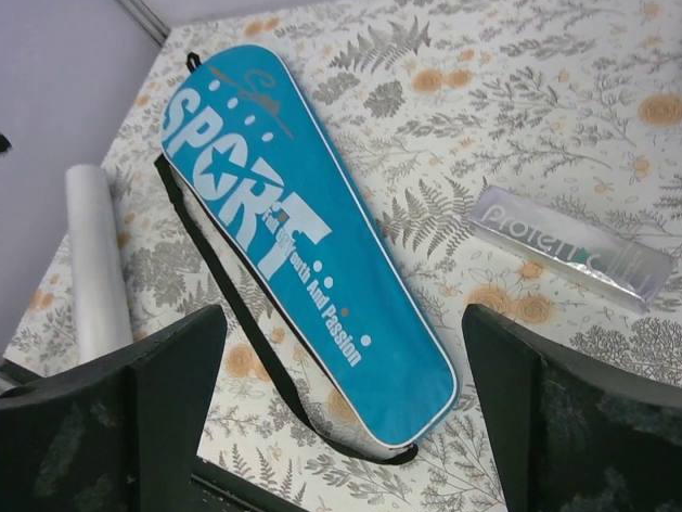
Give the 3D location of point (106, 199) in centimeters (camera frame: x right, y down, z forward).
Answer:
(-38.5, -9.4, 69.9)

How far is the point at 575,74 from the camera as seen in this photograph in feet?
1.548

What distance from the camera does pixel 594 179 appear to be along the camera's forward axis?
419 millimetres

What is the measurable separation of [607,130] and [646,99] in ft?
0.161

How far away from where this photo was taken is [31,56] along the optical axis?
72.4 centimetres

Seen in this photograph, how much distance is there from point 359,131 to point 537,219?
0.272 metres

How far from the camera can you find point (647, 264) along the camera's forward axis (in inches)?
13.31

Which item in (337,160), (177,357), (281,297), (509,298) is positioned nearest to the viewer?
(177,357)

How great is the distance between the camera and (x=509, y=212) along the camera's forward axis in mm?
401

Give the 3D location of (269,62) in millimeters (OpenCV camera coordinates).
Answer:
(-113, -304, 668)

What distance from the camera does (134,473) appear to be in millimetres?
87

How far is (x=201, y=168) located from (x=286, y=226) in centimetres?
20.8

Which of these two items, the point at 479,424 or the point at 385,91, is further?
the point at 385,91

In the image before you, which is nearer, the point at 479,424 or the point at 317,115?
the point at 479,424

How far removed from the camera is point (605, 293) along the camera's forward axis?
36.6 centimetres

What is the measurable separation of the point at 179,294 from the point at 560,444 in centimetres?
57.1

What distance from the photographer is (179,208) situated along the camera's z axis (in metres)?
0.647

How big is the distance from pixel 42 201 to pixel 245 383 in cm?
56.7

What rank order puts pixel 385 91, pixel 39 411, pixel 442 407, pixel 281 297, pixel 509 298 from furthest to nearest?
pixel 385 91
pixel 281 297
pixel 509 298
pixel 442 407
pixel 39 411

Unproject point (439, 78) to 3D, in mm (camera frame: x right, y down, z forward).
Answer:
(127, -229, 547)

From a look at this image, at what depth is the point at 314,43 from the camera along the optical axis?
67.6cm

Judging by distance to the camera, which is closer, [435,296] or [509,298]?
[509,298]

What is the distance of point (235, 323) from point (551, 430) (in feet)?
1.572
